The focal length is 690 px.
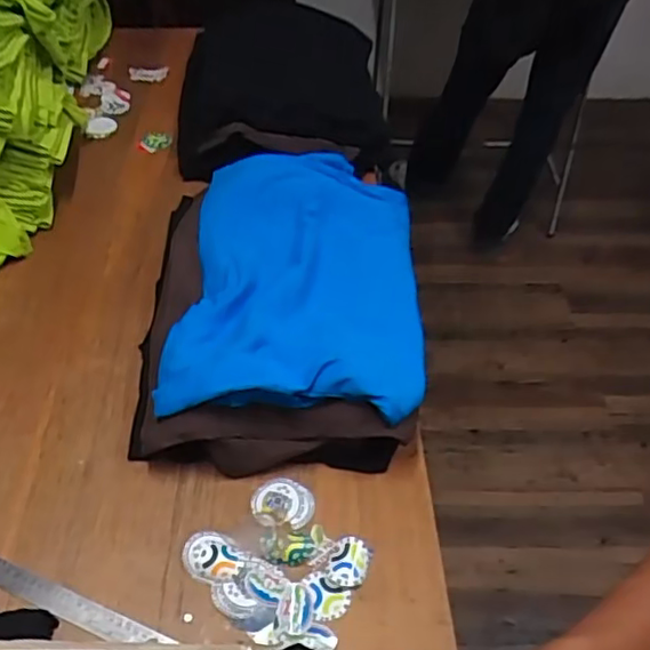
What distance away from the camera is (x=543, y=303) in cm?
226.7

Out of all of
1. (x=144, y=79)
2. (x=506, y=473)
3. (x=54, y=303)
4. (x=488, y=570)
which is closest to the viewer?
(x=54, y=303)

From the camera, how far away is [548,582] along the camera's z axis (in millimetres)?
1576

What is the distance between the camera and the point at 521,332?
7.070 ft

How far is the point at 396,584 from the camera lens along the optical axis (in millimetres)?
744

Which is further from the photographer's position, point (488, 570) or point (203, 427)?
point (488, 570)

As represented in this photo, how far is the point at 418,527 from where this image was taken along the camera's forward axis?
2.617ft

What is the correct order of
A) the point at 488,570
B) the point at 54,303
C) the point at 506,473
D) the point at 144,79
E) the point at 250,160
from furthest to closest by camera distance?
the point at 506,473 → the point at 488,570 → the point at 144,79 → the point at 250,160 → the point at 54,303

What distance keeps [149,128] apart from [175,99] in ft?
0.35

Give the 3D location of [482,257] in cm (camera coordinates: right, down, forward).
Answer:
(53.2, -22.1, 240.7)

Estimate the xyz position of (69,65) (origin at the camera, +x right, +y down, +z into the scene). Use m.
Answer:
(-0.482, -0.483, 1.321)

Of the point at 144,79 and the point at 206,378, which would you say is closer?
the point at 206,378

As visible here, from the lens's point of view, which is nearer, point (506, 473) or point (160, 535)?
point (160, 535)

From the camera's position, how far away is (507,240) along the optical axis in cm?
252.8

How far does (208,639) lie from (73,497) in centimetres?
23.3

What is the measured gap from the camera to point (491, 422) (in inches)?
74.23

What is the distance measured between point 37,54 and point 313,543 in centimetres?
89.2

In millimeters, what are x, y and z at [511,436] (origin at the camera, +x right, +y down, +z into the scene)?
(499, 306, 1871)

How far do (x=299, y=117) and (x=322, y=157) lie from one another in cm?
11.1

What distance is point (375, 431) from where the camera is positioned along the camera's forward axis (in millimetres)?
798

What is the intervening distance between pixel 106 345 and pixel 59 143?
0.44m

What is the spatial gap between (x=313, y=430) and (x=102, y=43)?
42.24 inches

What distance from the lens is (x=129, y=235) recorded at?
1.13 metres
